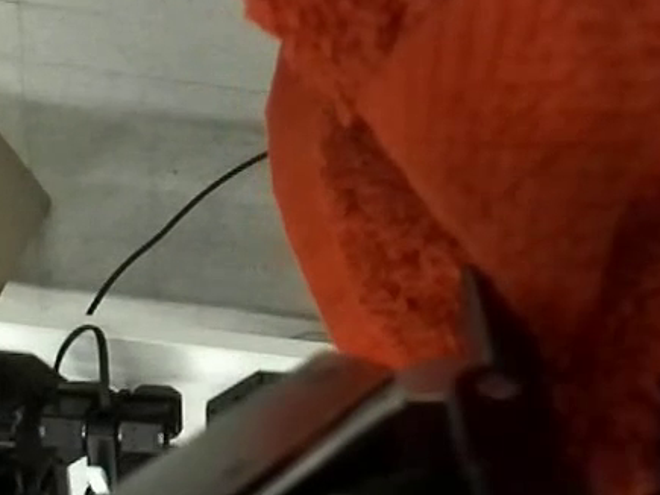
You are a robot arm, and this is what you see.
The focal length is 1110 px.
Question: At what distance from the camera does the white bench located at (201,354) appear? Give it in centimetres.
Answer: About 93.1 centimetres.

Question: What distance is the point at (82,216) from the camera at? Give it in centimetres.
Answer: About 166.6 centimetres.

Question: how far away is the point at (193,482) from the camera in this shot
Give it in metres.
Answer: About 0.106 metres.

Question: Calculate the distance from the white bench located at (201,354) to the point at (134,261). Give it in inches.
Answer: About 31.1 inches.

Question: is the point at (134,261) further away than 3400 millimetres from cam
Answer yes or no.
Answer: No.

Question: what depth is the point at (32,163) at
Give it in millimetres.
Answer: About 1624 millimetres.

